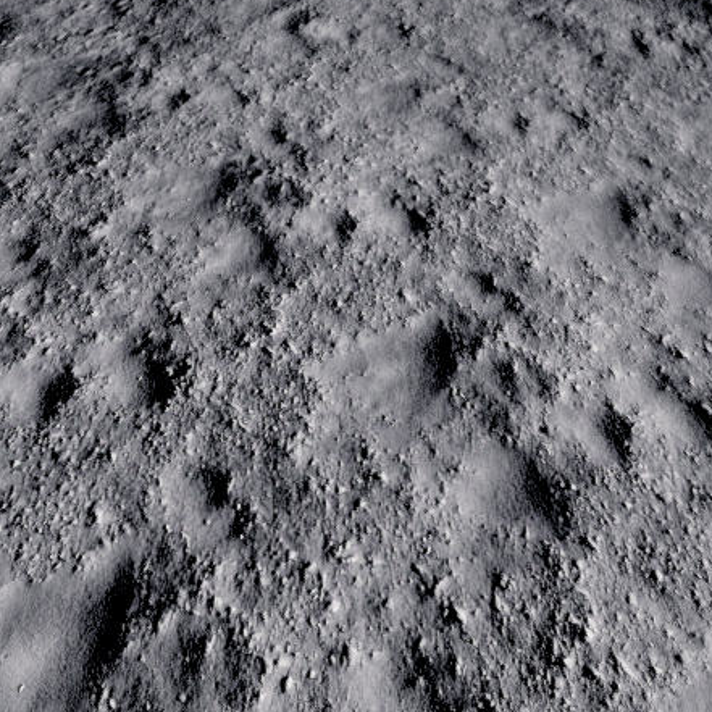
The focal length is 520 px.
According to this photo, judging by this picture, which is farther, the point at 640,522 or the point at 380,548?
the point at 640,522

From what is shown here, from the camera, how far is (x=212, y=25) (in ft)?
33.1

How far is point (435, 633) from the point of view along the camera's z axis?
429 centimetres

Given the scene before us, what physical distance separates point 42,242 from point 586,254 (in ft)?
23.5

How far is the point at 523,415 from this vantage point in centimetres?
559

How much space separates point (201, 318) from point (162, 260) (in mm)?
1117

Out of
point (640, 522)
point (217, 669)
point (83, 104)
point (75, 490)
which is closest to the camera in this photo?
point (217, 669)

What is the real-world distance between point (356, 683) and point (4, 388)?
14.5 feet

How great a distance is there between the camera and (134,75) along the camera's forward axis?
350 inches

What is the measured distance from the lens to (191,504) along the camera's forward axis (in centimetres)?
467

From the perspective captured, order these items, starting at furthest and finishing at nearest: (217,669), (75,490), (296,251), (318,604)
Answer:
(296,251) > (75,490) > (318,604) > (217,669)

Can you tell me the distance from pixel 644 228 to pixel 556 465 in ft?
14.0

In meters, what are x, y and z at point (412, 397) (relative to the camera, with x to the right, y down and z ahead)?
(0.58, 0.45, 5.58)

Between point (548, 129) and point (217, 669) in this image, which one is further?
point (548, 129)

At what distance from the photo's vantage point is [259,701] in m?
3.88

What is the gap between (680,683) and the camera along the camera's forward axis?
14.1ft

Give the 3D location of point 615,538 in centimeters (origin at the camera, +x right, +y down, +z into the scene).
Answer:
(235, 167, 493)

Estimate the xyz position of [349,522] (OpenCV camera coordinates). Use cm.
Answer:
(-7, 152, 474)

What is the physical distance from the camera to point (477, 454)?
527 centimetres

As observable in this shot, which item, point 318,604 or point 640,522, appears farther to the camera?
point 640,522

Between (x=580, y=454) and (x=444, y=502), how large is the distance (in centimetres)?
154

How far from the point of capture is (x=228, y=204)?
7.12 m

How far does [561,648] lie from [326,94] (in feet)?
28.5
